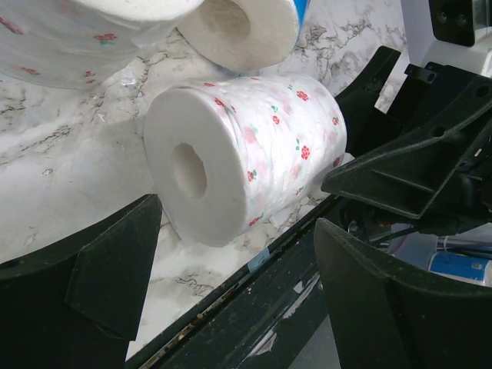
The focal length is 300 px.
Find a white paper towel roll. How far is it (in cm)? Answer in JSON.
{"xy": [238, 147], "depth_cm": 16.1}
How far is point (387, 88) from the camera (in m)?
0.534
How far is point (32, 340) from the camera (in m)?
0.061
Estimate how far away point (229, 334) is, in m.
0.295
